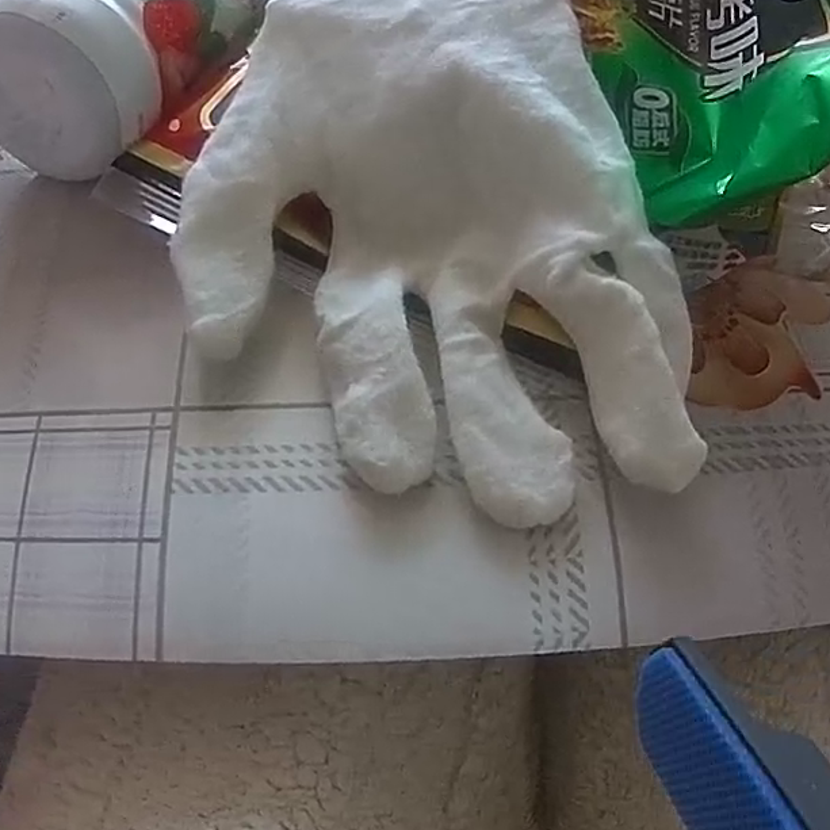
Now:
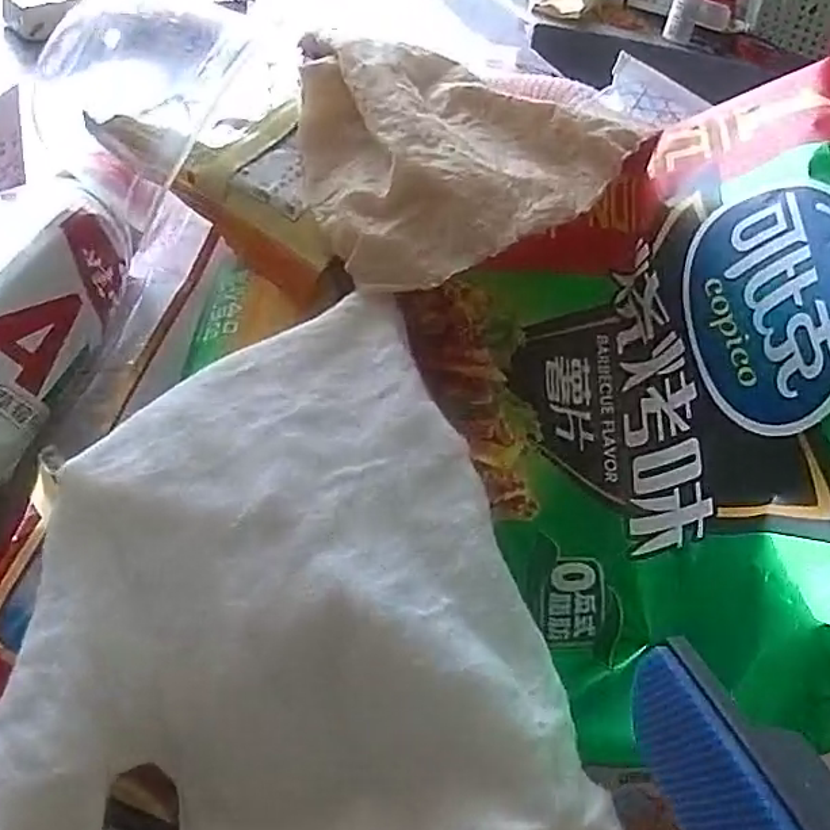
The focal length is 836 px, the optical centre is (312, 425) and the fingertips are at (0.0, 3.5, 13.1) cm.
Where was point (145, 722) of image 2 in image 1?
[311, 154]
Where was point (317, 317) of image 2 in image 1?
out of view
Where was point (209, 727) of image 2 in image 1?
[358, 161]
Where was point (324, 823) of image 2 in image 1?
[440, 246]
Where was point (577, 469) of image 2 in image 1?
[665, 38]
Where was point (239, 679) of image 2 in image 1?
[382, 126]
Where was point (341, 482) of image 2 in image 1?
[468, 6]
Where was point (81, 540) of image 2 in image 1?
[279, 42]
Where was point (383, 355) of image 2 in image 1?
out of view
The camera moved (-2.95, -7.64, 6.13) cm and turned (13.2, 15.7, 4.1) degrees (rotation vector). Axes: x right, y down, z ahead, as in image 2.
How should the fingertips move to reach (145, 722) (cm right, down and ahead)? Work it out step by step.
Match in image 1: (311, 154)
Lens distortion: too large to triangulate
Depth ≈ 15.6 cm
Right of the camera ≈ -3.3 cm
Down from the camera ≈ 5.9 cm
From the fingertips = (right, down, depth) - fingertips = (-3.3, 5.9, 15.6) - (0.0, 3.5, 13.1) = (-3.3, 2.4, 2.5) cm
If I closed now, would that point be between the fingertips? no
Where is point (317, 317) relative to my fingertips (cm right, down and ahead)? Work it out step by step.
Match in image 1: out of view, so can't triangulate
Depth ≈ 19.3 cm
Right of the camera = (x - centre x) × depth / focal length = (317 - 312) × 19.3 / 836 = 0.1 cm
Down from the camera = (y - centre y) × depth / focal length = (317 - 425) × 19.3 / 836 = -2.5 cm
From the fingertips = (right, down, depth) - fingertips = (0.1, -2.5, 19.3) - (0.0, 3.5, 13.1) = (0.1, -6.0, 6.2) cm
If I closed now, would that point be between the fingertips? no
